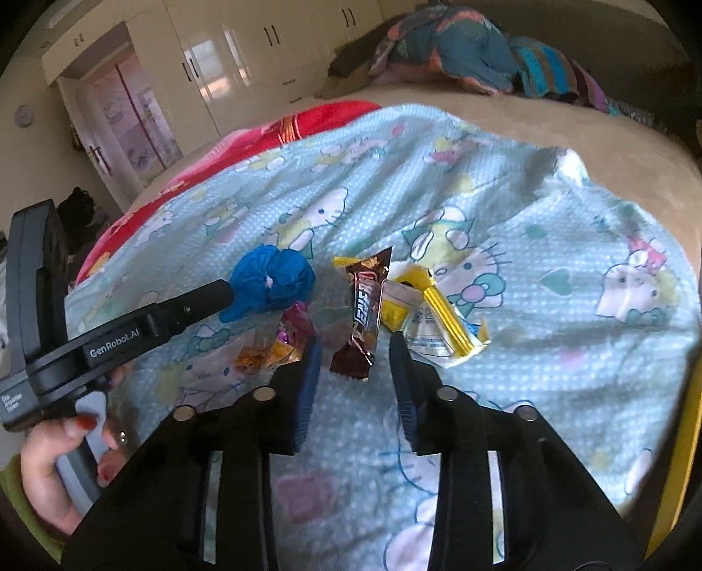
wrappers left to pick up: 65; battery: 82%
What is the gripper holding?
Nothing, it looks open and empty
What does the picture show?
A black gripper is poised over crumpled wrappers and a blue bundle on a bed with a cartoon-print blanket, while a hand holds another black device at the left.
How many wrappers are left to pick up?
65 wrappers
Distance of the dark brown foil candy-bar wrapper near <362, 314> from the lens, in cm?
It's 14.3 centimetres away.
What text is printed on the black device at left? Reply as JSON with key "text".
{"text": "GenRobot.AI"}
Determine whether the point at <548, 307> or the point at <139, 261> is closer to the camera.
Should be the point at <548, 307>.
